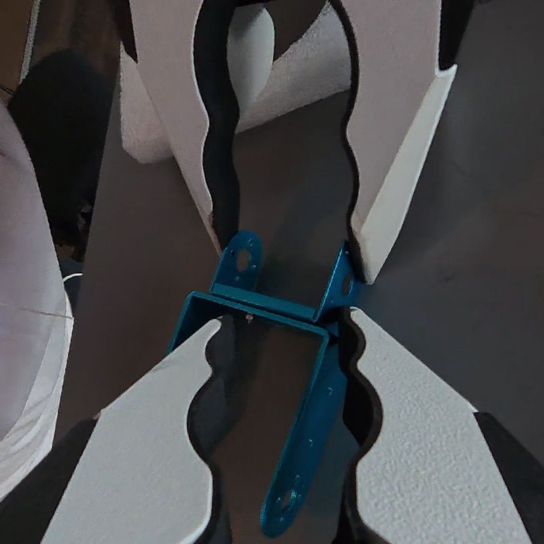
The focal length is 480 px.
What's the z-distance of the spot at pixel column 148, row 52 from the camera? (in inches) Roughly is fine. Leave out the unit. 6
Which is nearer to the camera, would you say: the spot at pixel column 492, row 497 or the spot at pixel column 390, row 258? spot at pixel column 492, row 497
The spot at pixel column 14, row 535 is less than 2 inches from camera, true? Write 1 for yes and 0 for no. 0
